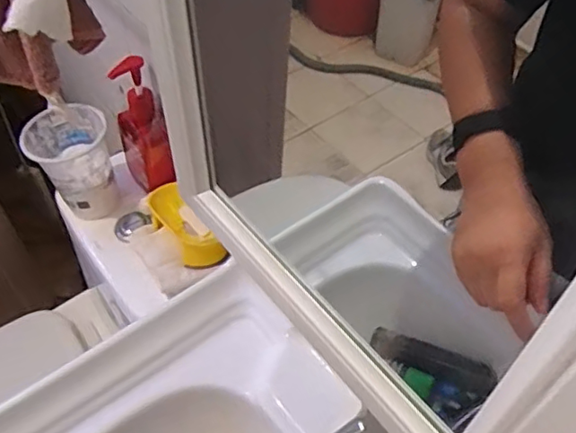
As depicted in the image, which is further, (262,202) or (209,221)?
(262,202)

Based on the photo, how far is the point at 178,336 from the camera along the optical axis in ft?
2.489

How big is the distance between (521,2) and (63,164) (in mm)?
630

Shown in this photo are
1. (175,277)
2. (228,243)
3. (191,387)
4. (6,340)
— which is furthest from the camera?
(6,340)

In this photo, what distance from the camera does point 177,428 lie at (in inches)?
29.00

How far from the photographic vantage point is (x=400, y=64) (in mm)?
2508

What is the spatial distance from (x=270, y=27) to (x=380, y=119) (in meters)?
0.856

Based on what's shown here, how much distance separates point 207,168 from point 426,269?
18.64 inches

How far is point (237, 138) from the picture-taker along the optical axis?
5.159 ft

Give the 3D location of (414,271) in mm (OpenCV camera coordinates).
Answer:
(184, 80, 846)

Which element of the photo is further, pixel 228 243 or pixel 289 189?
pixel 289 189

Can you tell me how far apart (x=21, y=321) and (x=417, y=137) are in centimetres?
144.7

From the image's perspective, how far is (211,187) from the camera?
18.87 inches

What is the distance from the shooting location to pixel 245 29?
4.470 feet

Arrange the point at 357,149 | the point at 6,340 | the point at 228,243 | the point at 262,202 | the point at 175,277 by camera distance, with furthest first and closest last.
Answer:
1. the point at 357,149
2. the point at 262,202
3. the point at 6,340
4. the point at 175,277
5. the point at 228,243

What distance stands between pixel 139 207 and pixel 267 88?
2.240 feet

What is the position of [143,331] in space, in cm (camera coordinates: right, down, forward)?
(-18.6, 14.8, 74.7)

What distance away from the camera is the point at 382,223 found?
0.874m

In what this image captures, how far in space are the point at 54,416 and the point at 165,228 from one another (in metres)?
0.300

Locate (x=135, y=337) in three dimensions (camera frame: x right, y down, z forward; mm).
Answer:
(-195, 154, 744)

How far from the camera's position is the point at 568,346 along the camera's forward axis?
0.212 m

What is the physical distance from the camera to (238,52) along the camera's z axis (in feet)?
4.609

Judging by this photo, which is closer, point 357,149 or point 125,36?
point 125,36
